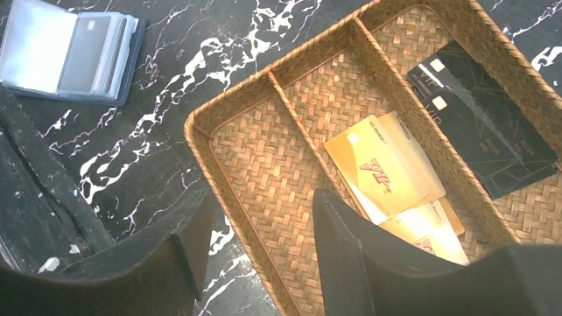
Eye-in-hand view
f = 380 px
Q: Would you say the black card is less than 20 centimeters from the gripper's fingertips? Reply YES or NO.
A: NO
